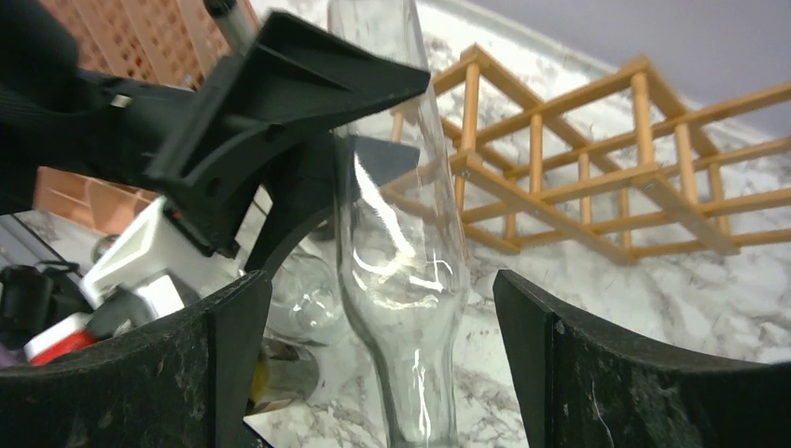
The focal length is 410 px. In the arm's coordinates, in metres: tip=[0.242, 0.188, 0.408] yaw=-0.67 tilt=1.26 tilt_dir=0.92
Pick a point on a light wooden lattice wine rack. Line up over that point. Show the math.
Light wooden lattice wine rack: at (481, 167)
Going straight down, the gripper lands at: (417, 359)
Error right in the image ≈ 0.065 m
Error up in the image ≈ 0.138 m
Image right, in the arm's axes = (cos(yaw), sin(yaw)) = (cos(-0.67), sin(-0.67)) = (0.784, -0.621)
Image up, in the arm's axes = (-sin(yaw), cos(yaw)) = (0.621, 0.784)
Move = error right × image right + error up × image up = 0.065 × (0.784, -0.621) + 0.138 × (0.621, 0.784) = (0.137, 0.068) m
Target = tip + move = (0.242, 0.188) + (0.137, 0.068) = (0.379, 0.256) m
Distance to move = √(0.137² + 0.068²) = 0.153 m
Lined up before the move (within 0.02 m)? 0.153 ≥ 0.02, so no
